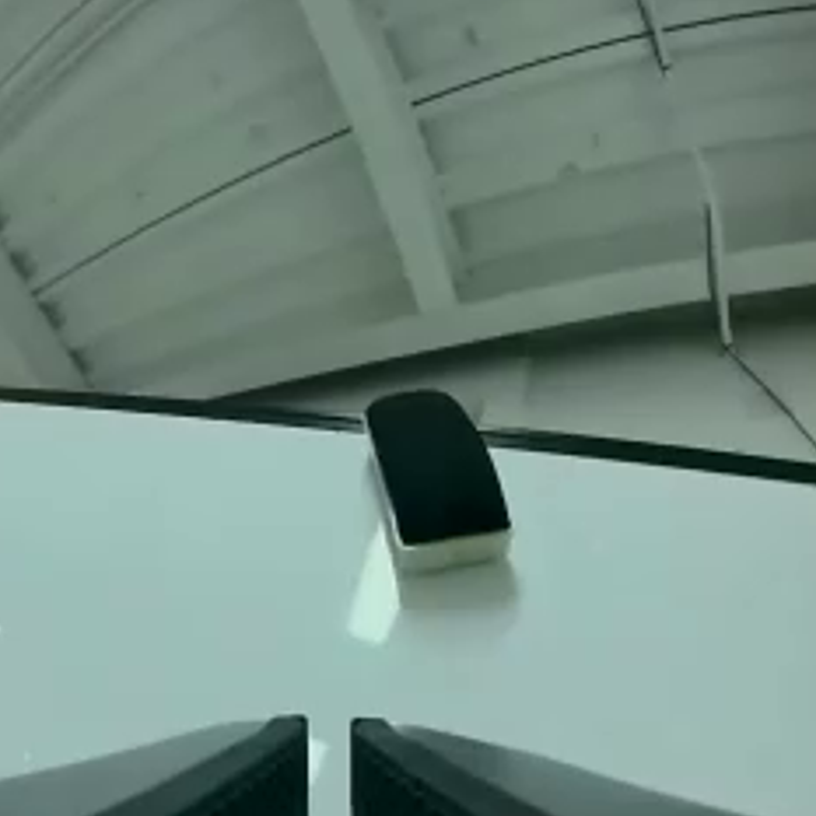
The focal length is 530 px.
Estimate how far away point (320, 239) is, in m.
1.502
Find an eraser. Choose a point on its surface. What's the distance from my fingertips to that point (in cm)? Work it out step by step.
Where the fingertips would meet: at (300, 703), depth ≈ 10.7 cm
Eraser: at (439, 478), depth ≈ 24.1 cm
Ahead = object depth − fingertip depth = 24.1 − 10.7 = 13.4 cm
Right of the fingertips ≈ 5.6 cm
Down from the fingertips ≈ -4.2 cm
Straight-line distance = √(ahead² + right² + down²) = √(13.4² + 5.6² + (-4.2)²) = 15.1 cm
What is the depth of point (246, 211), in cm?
152.0
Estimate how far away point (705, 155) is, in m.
1.016
